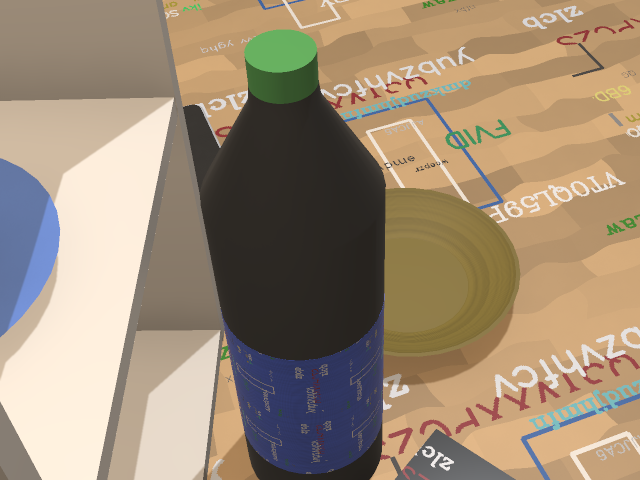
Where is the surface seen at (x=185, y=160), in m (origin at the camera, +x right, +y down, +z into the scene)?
(-0.078, -0.046, 0.538)

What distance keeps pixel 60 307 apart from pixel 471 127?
0.496 meters

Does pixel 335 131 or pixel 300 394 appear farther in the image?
pixel 300 394

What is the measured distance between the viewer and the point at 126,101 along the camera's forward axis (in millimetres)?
504

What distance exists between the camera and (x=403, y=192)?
2.396 feet

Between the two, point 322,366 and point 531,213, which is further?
point 531,213

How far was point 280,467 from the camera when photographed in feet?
1.804

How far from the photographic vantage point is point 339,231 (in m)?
0.408

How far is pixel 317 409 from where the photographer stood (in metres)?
0.497

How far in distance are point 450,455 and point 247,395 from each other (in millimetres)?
142

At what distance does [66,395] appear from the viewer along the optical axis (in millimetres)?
374

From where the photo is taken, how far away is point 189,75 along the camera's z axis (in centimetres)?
88.5

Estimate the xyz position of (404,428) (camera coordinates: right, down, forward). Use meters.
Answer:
(0.056, 0.125, 0.611)

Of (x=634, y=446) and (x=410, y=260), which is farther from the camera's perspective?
(x=410, y=260)

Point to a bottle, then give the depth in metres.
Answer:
[299, 270], 0.413 metres

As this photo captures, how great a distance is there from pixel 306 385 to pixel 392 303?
21.0 centimetres

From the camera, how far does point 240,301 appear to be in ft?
1.455

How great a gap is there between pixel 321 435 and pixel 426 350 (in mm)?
135
